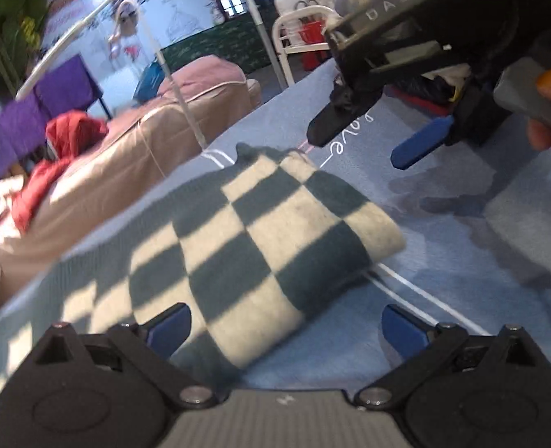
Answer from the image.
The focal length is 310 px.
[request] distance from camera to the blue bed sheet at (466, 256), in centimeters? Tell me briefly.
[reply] Along the camera's viewing axis, the blue bed sheet at (466, 256) is 17.1 cm out.
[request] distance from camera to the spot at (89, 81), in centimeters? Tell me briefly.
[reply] Along the camera's viewing axis, the spot at (89, 81) is 149.3 cm out.
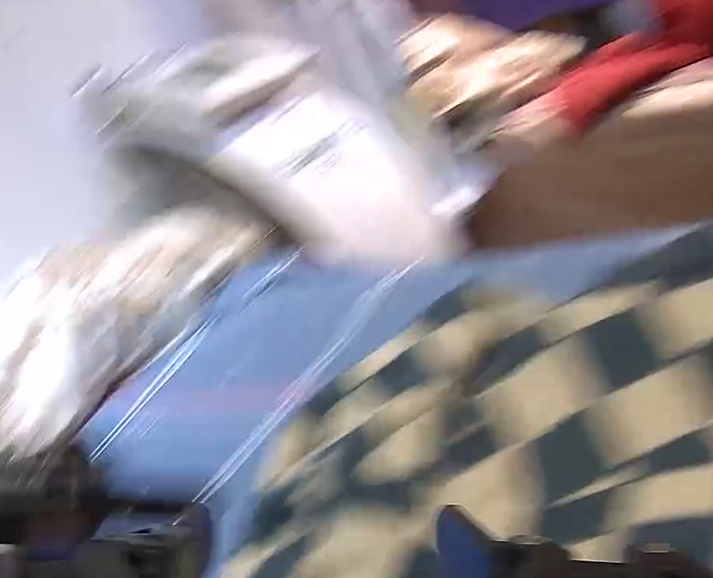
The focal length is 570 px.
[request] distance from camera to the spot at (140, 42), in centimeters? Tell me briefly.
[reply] Along the camera's viewing axis, the spot at (140, 42) is 130.6 cm out.
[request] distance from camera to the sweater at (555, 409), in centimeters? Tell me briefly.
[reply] Along the camera's viewing axis, the sweater at (555, 409) is 29.8 cm out.
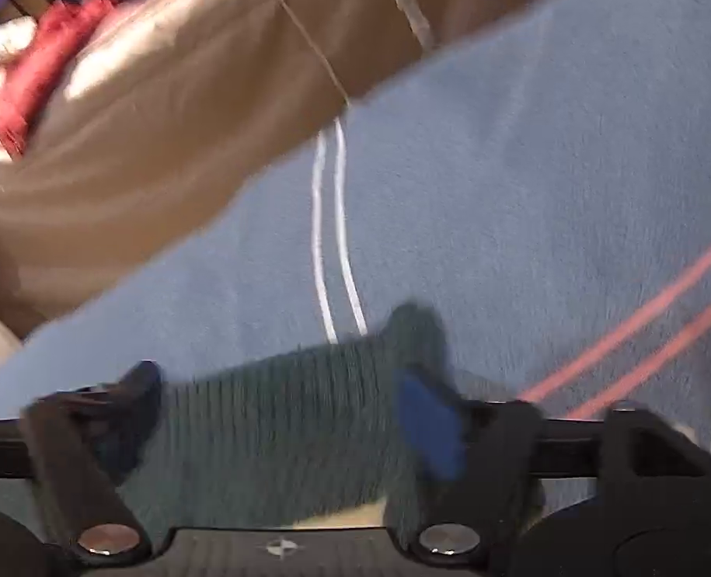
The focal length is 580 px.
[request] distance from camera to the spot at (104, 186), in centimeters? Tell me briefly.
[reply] Along the camera's viewing axis, the spot at (104, 186) is 101.9 cm out.
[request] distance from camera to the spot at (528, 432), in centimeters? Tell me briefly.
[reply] Along the camera's viewing axis, the spot at (528, 432) is 8.7 cm out.
